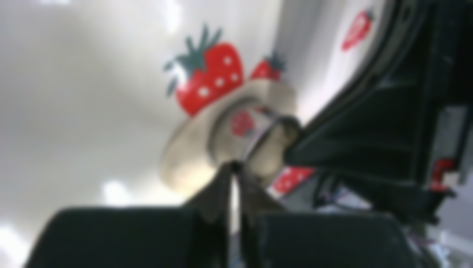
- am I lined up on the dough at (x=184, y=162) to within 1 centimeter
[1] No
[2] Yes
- [1]
